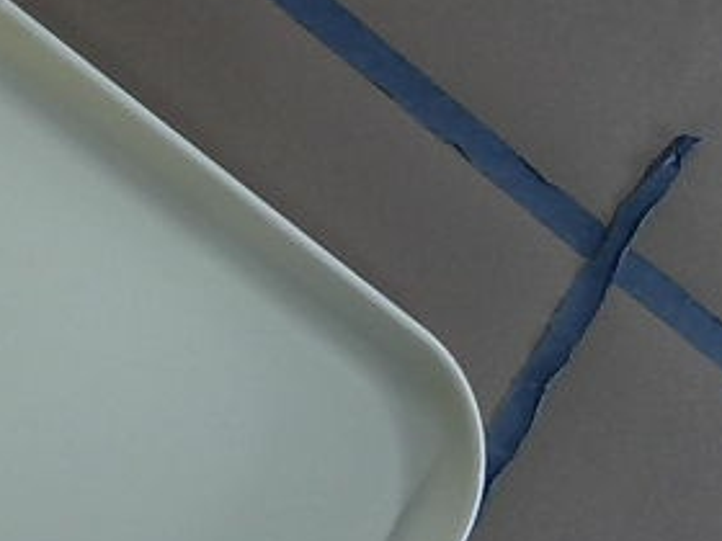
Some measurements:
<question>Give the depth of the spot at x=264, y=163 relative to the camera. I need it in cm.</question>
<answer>26.1 cm</answer>
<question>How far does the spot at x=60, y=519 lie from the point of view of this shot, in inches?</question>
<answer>9.5 in</answer>
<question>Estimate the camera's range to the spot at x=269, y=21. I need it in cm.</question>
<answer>26.2 cm</answer>
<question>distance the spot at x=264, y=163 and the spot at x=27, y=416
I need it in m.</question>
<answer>0.073 m</answer>
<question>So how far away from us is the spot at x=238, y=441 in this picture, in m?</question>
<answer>0.255 m</answer>
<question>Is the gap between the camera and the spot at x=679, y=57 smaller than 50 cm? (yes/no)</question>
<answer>Yes</answer>
